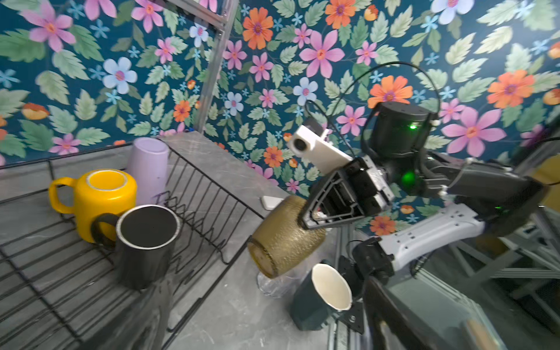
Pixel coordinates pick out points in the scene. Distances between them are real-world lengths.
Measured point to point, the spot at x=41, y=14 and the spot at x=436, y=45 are 90.0 cm apart.
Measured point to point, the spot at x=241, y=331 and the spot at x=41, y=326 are 27.5 cm apart.
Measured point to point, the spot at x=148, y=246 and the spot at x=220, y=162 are 50.0 cm apart.
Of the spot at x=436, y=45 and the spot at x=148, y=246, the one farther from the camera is the spot at x=436, y=45.
